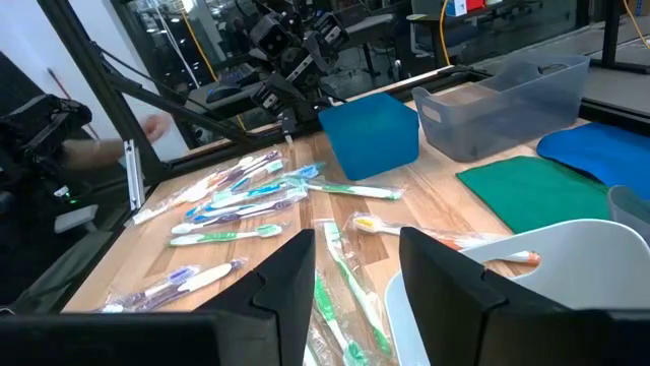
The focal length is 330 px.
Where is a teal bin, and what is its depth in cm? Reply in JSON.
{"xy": [364, 145], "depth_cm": 45.6}
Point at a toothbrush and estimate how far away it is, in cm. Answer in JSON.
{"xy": [332, 235], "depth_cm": 37.4}
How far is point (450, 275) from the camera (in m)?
0.071
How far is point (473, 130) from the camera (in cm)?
41.2
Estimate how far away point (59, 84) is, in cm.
265.3
